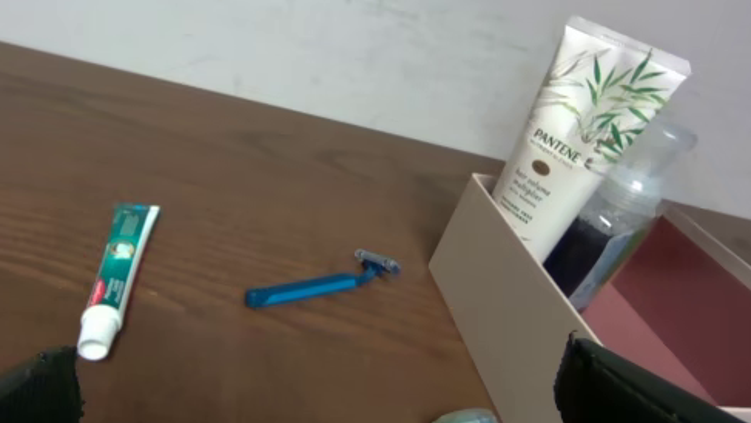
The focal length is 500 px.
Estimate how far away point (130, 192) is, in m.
0.403
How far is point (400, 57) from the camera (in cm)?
58.4
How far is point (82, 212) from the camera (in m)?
0.369
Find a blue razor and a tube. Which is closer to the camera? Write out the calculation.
Blue razor: at (266, 297), depth ≈ 33.2 cm
Tube: at (611, 82), depth ≈ 28.2 cm
Comparison: 28.2 < 33.2
Closer to the camera: tube
